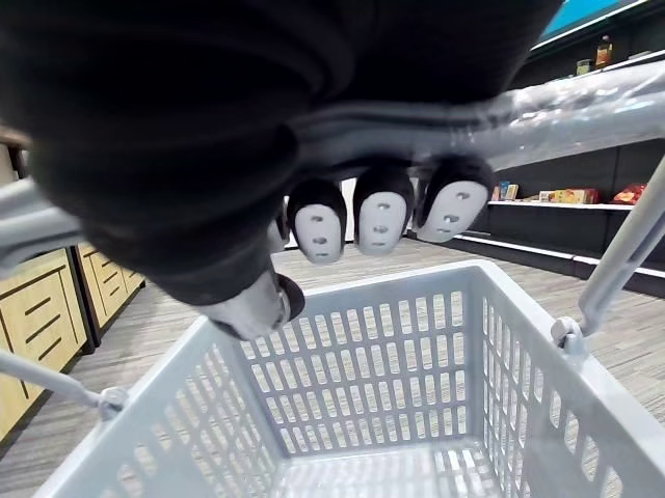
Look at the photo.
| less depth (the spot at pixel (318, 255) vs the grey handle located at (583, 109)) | The grey handle located at (583, 109). |
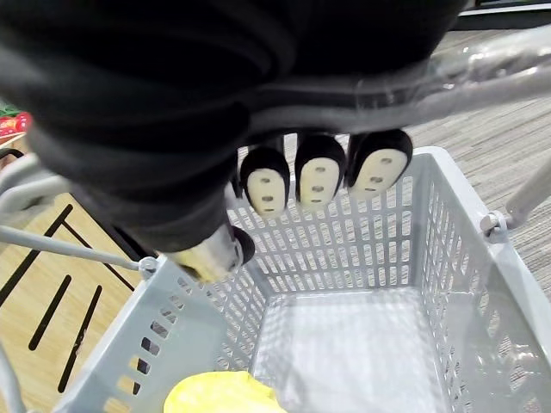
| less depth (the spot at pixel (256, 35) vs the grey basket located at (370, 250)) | The spot at pixel (256, 35). |
